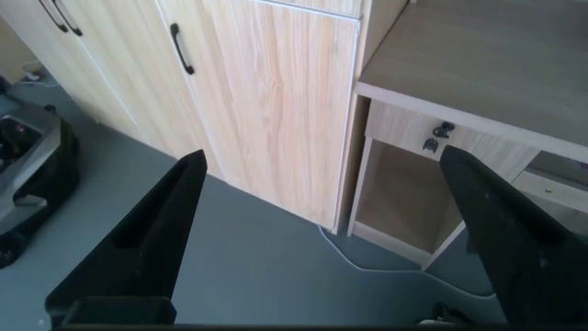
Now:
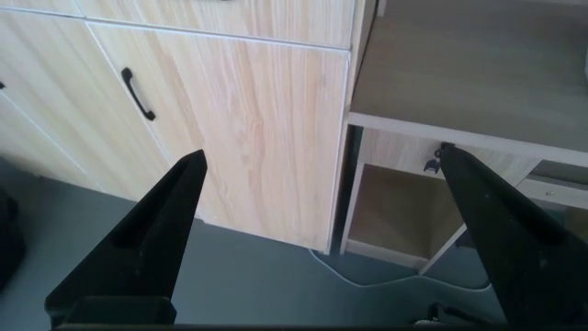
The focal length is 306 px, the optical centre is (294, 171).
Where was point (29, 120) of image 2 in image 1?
[97, 68]
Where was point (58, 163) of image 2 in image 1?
[114, 111]
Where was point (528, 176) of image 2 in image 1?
[527, 169]
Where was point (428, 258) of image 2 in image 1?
[430, 253]
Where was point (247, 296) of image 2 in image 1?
[254, 257]
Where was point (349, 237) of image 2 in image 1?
[356, 219]
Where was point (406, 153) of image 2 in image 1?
[409, 130]
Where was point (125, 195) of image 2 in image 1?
[165, 149]
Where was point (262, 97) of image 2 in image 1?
[283, 60]
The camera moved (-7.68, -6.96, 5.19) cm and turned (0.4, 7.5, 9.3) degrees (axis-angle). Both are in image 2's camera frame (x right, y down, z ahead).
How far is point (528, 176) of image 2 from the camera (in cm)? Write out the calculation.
Same point in image 1: (527, 169)
Lens distortion: small
Without the rotation = (527, 169) rotated by (-0.4, -7.5, -9.3) degrees = (466, 140)
Shift in x = 466 - 528 = -62 px
Pixels from centre = 466 - 294 = 172 px
Depth = (focal length * move right - pixels from centre * move ahead) / shift = (306 * (-7.68) - 172 * 5.19) / (-62) = (-2350.08 - 892.68) / (-62) = -3242.76 / (-62) = 52.3 cm
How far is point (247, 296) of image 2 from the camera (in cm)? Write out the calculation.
Same point in image 1: (254, 257)
Lens distortion: small
Without the rotation = (254, 257) rotated by (-0.4, -7.5, -9.3) degrees = (228, 270)
Shift in y = 270 - 296 = -26 px
Pixels from centre = 270 - 171 = 99 px
Depth = (focal length * move down - pixels from centre * move ahead) / shift = (306 * (-6.96) - 99 * 5.19) / (-26) = (-2129.76 - 513.81) / (-26) = -2643.57 / (-26) = 101.7 cm
